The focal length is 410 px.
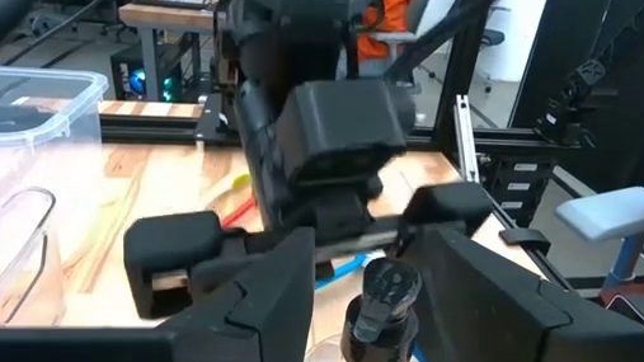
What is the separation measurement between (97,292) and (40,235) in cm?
10.5

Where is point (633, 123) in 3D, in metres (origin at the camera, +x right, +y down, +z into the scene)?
(1.603, -0.294, 2.032)

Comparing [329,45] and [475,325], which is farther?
[329,45]

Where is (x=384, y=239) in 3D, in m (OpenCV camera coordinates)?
(0.034, 0.032, 0.223)

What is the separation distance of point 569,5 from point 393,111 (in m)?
2.78

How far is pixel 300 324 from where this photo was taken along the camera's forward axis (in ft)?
0.28

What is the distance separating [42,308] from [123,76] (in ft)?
7.50

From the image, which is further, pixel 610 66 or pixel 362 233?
pixel 610 66

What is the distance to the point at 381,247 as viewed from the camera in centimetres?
23.0

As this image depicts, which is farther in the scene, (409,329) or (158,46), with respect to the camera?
(158,46)

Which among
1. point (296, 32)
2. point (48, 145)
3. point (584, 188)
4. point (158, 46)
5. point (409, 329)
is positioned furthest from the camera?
point (584, 188)

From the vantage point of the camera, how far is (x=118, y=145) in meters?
0.64

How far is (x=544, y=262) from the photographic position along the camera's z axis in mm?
469

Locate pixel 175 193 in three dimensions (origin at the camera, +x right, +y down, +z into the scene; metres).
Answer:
(-0.187, 0.016, 0.537)

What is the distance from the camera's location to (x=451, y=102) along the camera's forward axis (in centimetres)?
66.6

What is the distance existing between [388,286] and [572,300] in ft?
0.29

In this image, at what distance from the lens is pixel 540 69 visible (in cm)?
256.7

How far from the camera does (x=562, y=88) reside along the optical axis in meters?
0.71

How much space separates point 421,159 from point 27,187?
0.53 meters

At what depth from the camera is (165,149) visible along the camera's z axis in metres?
0.64

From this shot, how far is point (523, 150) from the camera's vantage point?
722mm

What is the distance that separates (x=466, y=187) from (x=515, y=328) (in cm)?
16.7

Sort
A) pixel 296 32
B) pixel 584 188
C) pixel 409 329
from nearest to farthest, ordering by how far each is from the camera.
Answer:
pixel 409 329 → pixel 296 32 → pixel 584 188
